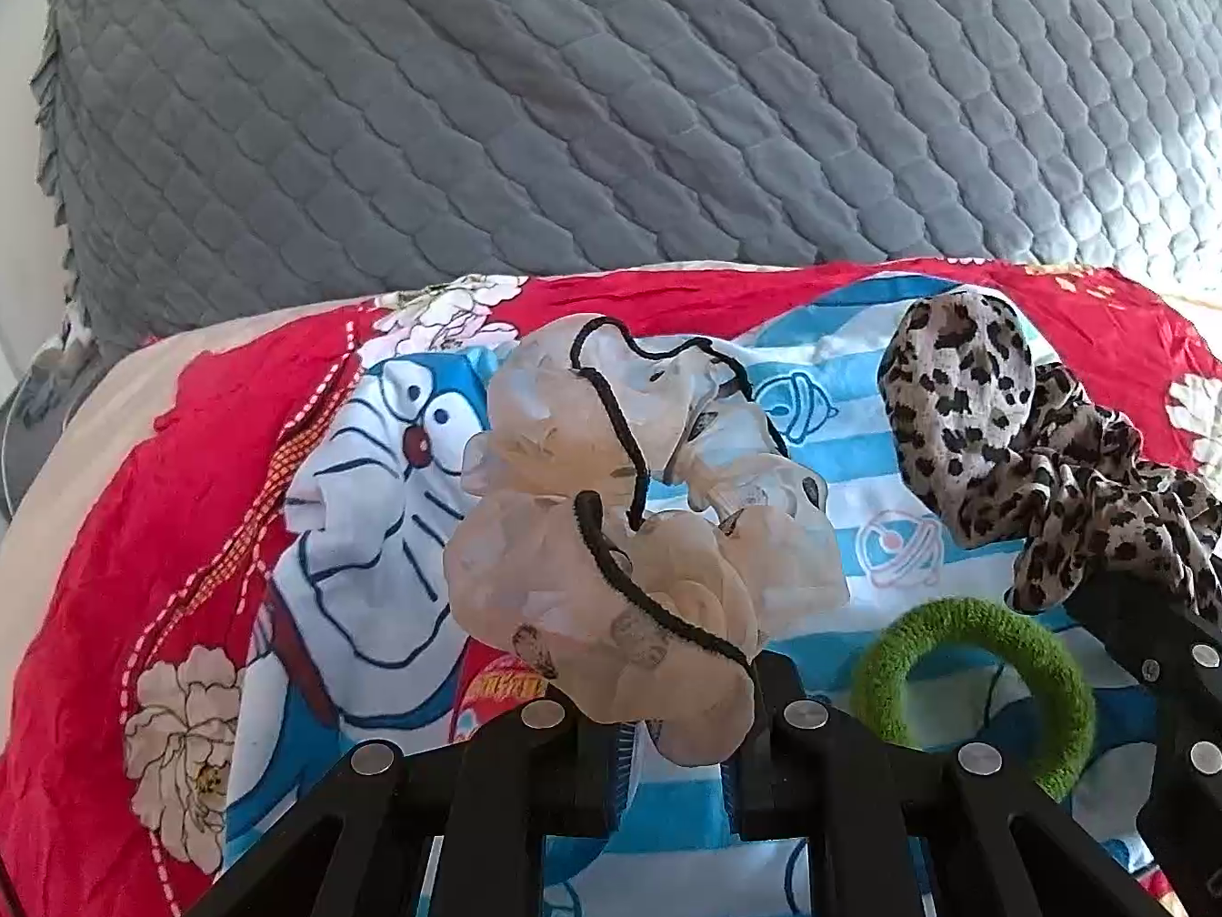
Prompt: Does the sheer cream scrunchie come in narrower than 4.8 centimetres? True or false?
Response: false

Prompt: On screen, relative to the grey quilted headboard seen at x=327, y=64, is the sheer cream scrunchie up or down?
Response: down

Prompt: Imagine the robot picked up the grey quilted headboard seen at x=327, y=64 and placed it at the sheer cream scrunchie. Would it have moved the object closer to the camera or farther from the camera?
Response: closer

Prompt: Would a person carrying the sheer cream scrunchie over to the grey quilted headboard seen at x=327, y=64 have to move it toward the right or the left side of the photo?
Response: left

